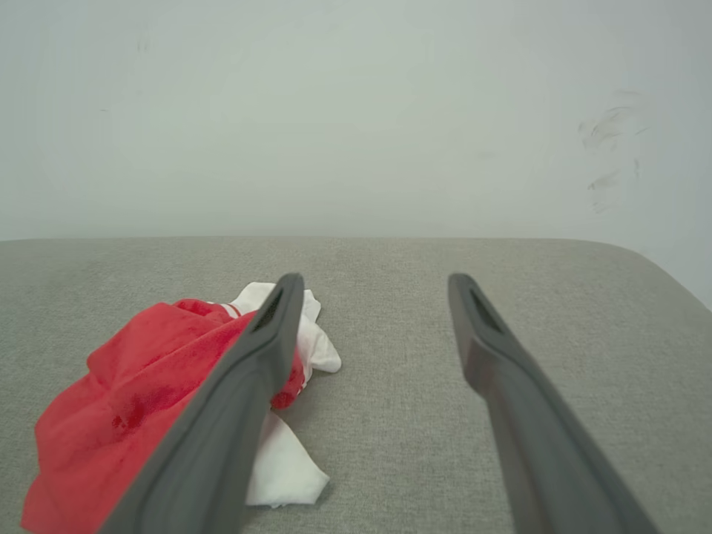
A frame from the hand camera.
Tell me the distance from the viewpoint to the garment seen at x=127, y=400.
(a) 198 millimeters
(b) 353 millimeters
(c) 111 millimeters
(d) 629 millimeters
-> a
Point x=35, y=70 to the garment seen at x=127, y=400, how far?
(a) 387 millimeters
(b) 703 millimeters
-> b
Need depth of point x=437, y=375 from the camera.
(a) 518 millimeters
(b) 283 millimeters
(c) 1734 millimeters
(d) 948 millimeters
-> b
